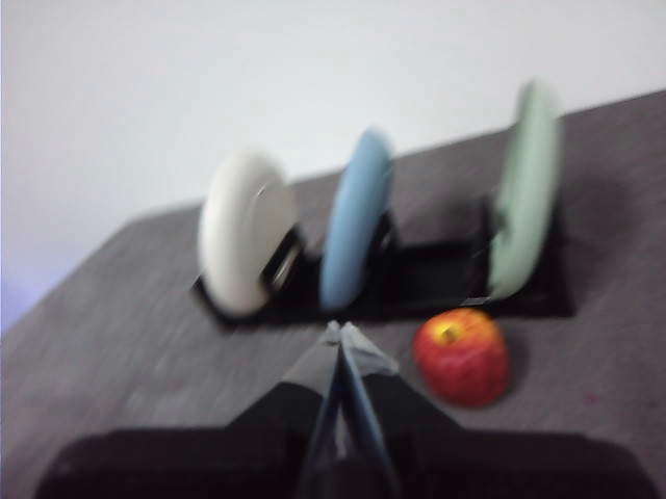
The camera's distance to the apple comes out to 35.0 centimetres.
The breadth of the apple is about 6.7 centimetres.
